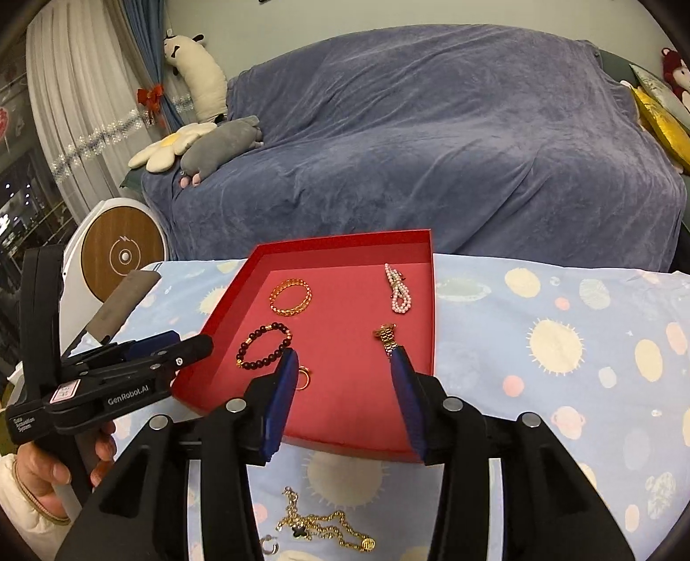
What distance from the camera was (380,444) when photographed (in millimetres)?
189

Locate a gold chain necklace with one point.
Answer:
(325,528)

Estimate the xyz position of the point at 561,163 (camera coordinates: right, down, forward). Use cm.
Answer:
(58.3, -31.6, 50.4)

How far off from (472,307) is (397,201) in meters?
0.51

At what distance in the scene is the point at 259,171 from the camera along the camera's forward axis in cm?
86.3

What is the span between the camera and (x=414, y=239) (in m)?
0.31

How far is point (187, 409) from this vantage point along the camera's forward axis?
0.25 m

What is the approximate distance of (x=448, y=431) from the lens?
6.8cm

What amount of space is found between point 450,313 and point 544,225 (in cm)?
55.3

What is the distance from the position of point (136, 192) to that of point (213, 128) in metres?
0.52

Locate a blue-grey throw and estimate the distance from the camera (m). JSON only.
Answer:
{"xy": [431, 127], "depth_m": 0.772}

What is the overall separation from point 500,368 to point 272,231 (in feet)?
2.78

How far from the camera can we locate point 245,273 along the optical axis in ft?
1.13

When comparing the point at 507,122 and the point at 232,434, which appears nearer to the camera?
the point at 232,434

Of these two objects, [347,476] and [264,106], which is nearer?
[347,476]

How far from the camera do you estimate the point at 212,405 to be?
24.6 centimetres

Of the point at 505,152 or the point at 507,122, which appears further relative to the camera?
the point at 507,122

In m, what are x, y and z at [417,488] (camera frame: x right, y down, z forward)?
(0.055, 0.156, 0.155)

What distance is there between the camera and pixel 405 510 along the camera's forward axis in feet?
0.47
